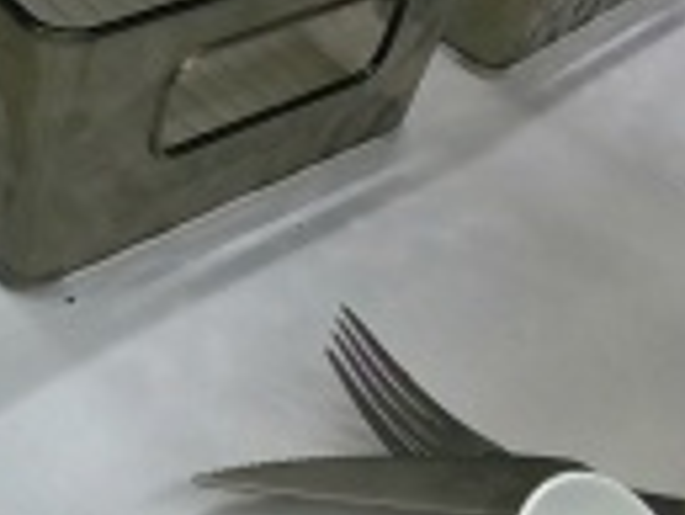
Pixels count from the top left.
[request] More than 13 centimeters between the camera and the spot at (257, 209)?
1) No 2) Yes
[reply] 2
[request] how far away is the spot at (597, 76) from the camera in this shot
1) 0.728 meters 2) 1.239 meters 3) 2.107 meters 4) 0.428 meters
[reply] 4
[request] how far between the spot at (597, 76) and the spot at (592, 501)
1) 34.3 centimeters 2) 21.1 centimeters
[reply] 2
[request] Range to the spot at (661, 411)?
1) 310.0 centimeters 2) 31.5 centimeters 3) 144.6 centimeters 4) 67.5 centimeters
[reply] 2
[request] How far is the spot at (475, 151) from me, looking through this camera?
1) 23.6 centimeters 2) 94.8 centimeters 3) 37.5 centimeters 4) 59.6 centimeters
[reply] 3
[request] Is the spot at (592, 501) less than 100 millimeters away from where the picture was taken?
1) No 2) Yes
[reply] 1
